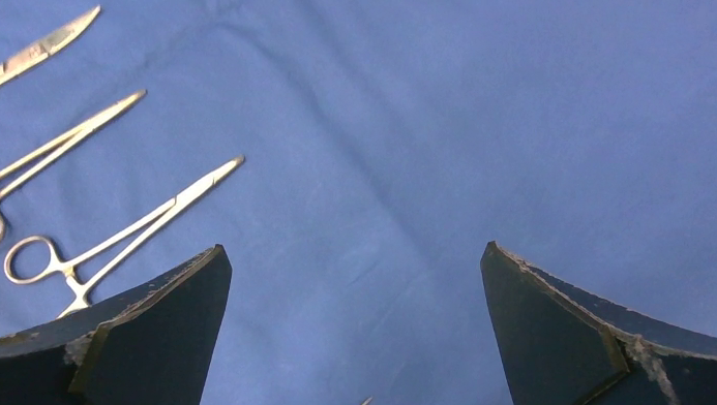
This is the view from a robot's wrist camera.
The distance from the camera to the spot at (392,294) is 238 millimetres.
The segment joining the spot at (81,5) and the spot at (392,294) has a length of 250 millimetres.
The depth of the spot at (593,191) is 246 millimetres.
